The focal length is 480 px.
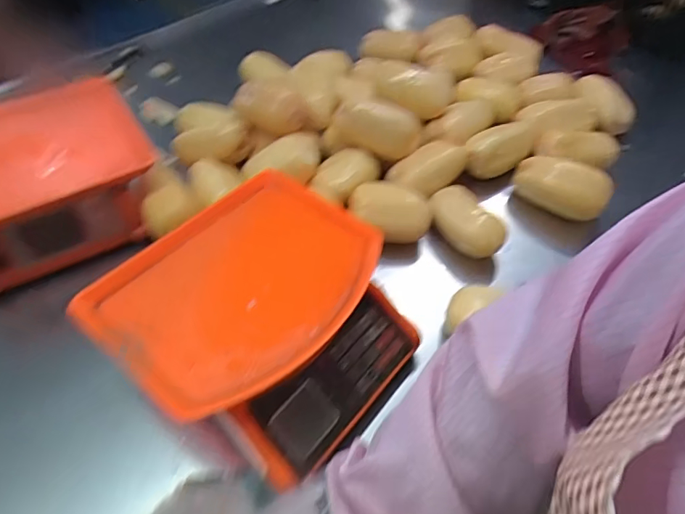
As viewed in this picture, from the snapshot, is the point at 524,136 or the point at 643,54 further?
the point at 643,54

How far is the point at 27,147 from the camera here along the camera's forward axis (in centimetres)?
67.5

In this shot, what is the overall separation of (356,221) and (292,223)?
0.259ft

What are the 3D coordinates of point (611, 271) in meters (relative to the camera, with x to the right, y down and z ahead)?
(0.161, 0.008, 0.285)

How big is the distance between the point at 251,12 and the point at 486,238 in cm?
113.6

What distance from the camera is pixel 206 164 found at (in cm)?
71.0

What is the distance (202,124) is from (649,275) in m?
0.74

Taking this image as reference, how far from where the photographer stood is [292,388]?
48.5 cm

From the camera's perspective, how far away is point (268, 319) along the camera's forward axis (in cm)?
50.2

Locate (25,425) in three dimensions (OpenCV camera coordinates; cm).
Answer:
(-61.1, 32.6, 91.7)

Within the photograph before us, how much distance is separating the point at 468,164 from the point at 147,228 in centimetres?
49.5

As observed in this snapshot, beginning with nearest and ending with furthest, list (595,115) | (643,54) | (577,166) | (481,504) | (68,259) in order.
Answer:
1. (481,504)
2. (68,259)
3. (577,166)
4. (595,115)
5. (643,54)

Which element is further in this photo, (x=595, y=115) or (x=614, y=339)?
(x=595, y=115)

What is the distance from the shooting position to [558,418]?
292 mm

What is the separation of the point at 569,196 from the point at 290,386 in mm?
519

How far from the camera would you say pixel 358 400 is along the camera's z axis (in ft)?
1.71

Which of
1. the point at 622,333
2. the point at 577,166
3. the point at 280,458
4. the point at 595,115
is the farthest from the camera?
the point at 595,115

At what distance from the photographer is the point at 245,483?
44.0 cm

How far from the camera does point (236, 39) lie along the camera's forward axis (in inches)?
62.25

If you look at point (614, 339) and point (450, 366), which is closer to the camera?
point (614, 339)

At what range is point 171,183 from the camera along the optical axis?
672mm

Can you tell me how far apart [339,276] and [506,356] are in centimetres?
23.2

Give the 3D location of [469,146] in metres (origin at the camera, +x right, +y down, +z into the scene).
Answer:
(0.203, -0.176, 0.756)
